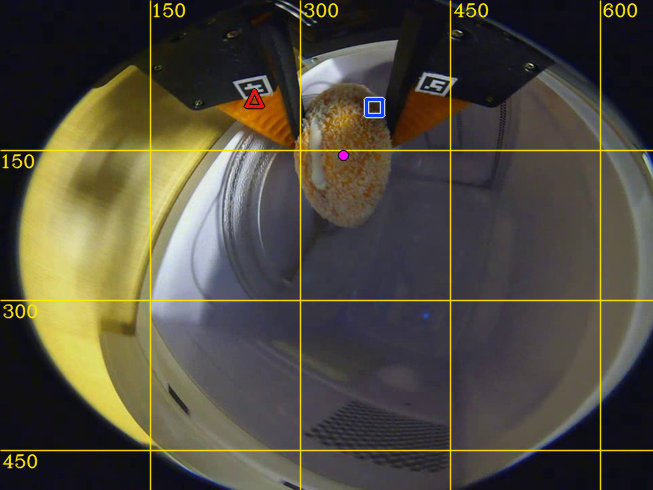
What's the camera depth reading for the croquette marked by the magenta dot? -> Around 97 mm.
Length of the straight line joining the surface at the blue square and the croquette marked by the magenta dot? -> Best guess: 38 mm.
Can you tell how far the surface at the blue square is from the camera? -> About 93 mm from the camera.
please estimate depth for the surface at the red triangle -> Somewhere near 70 mm.
